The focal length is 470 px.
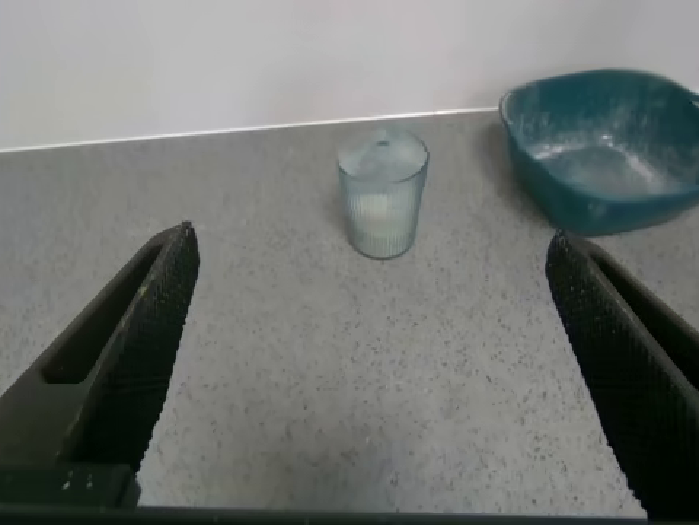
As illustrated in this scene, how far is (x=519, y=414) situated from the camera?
1.242 ft

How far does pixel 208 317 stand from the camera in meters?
0.456

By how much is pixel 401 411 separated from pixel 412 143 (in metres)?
0.242

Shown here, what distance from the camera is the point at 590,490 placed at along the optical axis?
1.118 feet

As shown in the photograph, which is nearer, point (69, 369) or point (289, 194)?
point (69, 369)

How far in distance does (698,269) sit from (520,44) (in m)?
0.334

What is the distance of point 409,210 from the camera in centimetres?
44.3

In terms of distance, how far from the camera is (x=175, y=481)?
0.355 m

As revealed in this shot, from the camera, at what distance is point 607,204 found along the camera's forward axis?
427 millimetres

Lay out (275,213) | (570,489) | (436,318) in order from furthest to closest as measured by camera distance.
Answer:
(275,213) → (436,318) → (570,489)

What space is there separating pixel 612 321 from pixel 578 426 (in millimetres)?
324

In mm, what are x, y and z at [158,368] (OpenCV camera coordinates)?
(-39, 21, 94)

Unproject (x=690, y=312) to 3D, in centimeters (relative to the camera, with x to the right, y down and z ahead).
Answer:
(30.5, 4.5, 43.0)

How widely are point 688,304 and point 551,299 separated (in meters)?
0.118

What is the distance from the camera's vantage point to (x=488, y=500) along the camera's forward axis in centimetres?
33.9

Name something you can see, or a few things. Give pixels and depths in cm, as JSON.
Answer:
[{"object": "cup", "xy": [382, 193], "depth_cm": 41.4}, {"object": "teal dish", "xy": [624, 146], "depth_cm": 57.0}]

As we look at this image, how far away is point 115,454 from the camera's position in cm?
7.6

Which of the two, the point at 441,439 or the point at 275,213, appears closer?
the point at 441,439
